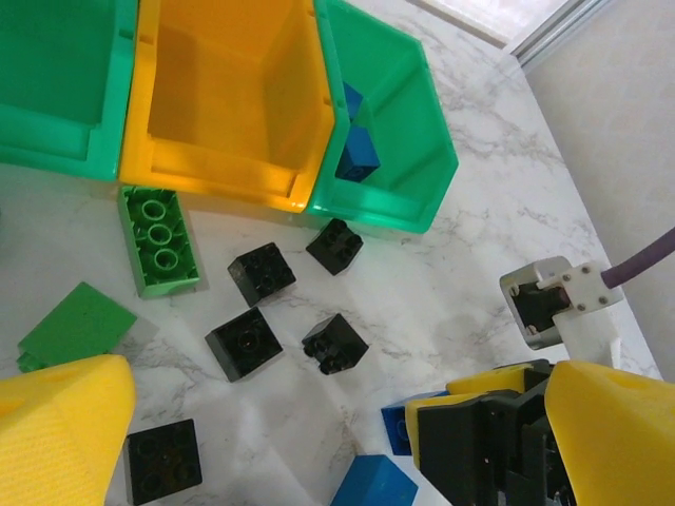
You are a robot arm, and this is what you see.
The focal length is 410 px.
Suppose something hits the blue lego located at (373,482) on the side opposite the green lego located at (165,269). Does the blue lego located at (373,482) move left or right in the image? Left.
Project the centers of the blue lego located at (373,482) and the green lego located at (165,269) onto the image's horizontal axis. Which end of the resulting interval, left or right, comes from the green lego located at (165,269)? Left.
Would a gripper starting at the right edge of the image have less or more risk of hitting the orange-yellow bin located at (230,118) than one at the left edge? Less.
